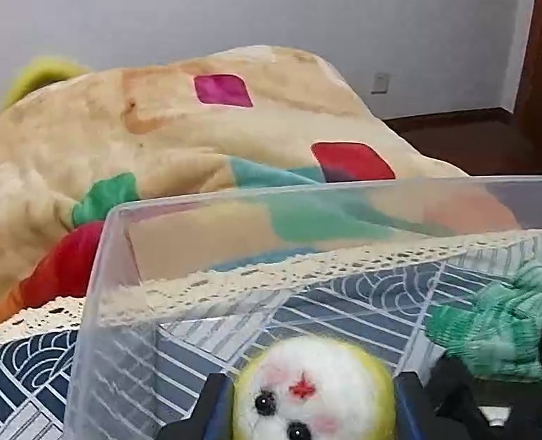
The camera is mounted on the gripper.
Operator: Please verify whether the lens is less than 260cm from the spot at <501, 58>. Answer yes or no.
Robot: Yes.
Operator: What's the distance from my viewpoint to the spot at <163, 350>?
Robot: 20.7cm.
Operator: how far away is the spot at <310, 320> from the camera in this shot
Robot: 22.1cm.
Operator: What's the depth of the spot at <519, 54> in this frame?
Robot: 187.7cm.
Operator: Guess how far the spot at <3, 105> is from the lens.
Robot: 116.6cm.
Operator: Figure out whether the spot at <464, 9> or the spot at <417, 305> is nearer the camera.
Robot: The spot at <417, 305>.
